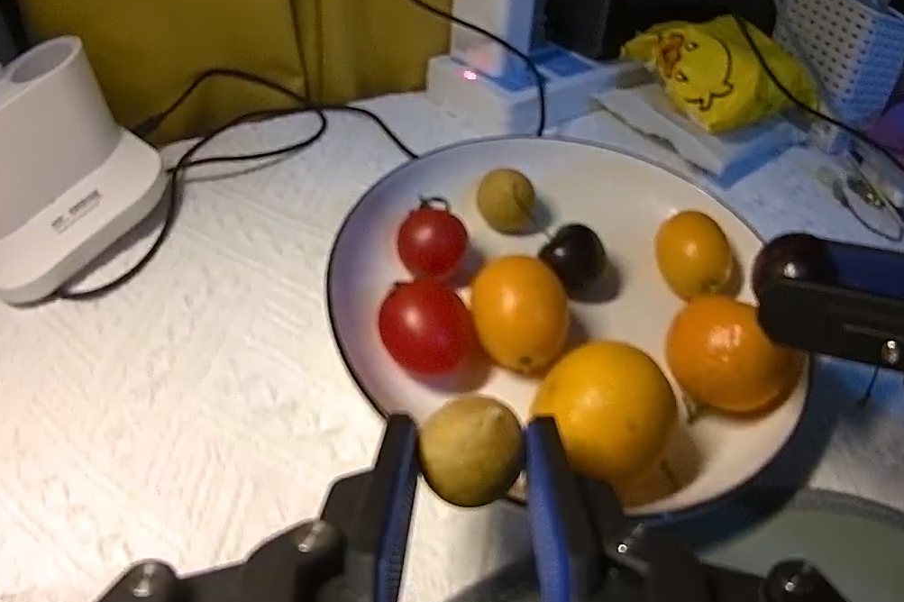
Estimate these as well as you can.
1. Would a camera move just long enough to touch the brownish round fruit at [472, 450] be too short to touch the dark cherry at [573, 256]?
Yes
2. To set a sponge in the opposite half of the image from the part of the white textured cloth at [67, 400], should the robot put it in the left or right half?
Right
3. If this photo were rotated 180 degrees, would the white textured cloth at [67, 400] end up left of centre?
No
4. If an editor dragged the two together until they overlapped, respecting occlusion by depth, which of the small greenish-brown fruit at [506, 199] or the brownish round fruit at [472, 450] would stay fully visible?
The brownish round fruit
